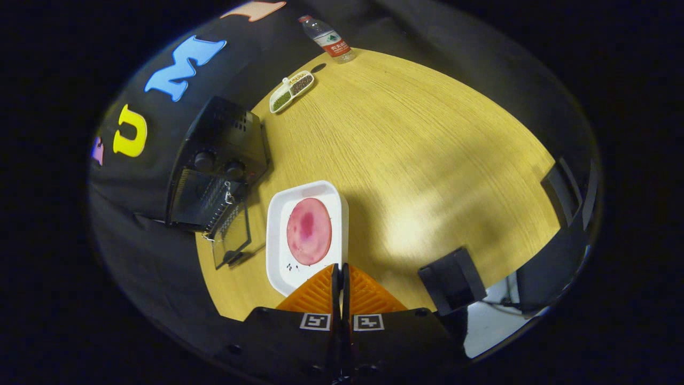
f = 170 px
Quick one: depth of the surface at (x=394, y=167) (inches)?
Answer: 8 in.
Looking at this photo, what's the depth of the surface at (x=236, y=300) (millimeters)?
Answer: 296 mm.
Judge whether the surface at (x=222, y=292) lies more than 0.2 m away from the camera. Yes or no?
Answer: Yes.
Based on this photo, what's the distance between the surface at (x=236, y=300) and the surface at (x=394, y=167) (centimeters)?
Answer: 51 cm.
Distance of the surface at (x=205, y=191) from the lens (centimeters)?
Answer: 40 cm.
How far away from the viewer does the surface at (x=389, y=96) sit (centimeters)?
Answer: 24 cm.
